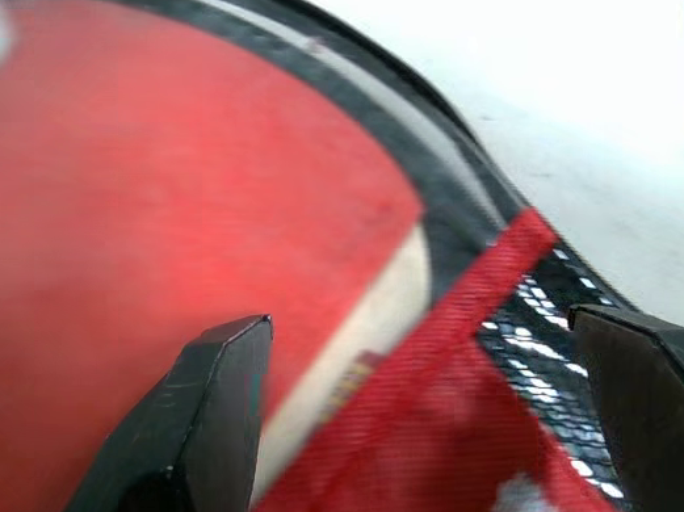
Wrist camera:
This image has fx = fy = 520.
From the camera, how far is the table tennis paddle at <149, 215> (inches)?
4.4 inches.
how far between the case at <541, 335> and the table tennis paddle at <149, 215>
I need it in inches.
3.6 inches.
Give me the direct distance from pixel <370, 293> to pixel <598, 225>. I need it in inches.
3.0 inches.
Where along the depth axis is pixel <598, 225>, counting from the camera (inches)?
5.8 inches.
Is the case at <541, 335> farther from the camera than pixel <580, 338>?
Yes.
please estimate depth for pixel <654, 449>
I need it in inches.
2.9 inches.
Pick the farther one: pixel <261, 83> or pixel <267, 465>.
Pixel <261, 83>.
